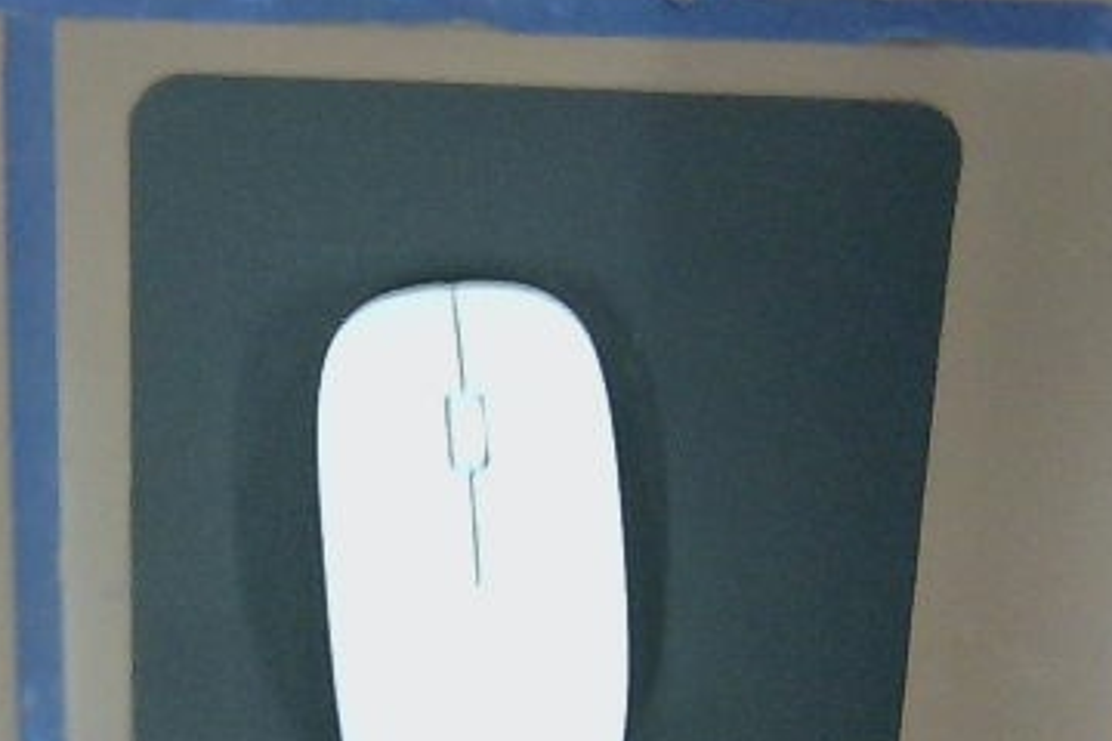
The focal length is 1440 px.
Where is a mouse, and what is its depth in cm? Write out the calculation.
Position in the image: (474, 563)
Edge pixels: (325, 567), (621, 547)
Apparent size = √((621 - 325)² + (567 - 547)²) = 297 px
True size ≈ 5.7 cm
Depth = focal length · true size / apparent size = 1440 · 5.7 / 297 = 27.6 cm
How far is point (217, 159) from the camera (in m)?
0.280
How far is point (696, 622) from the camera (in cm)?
30.3
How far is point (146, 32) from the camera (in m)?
0.275
